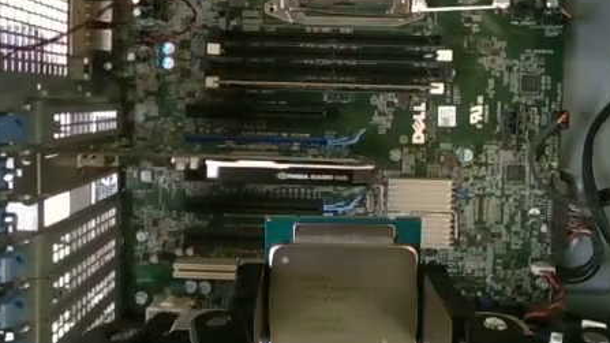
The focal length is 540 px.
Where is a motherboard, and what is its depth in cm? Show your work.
Position in the image: (341, 43)
Endpoints: (112, 68), (561, 68)
Apparent size = 561 - 112 = 449 px
True size ≈ 29.2 cm
Depth = focal length · true size / apparent size = 540 · 29.2 / 449 = 35.1 cm
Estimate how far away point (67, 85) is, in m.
0.31
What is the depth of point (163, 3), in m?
0.35
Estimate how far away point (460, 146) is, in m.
0.35
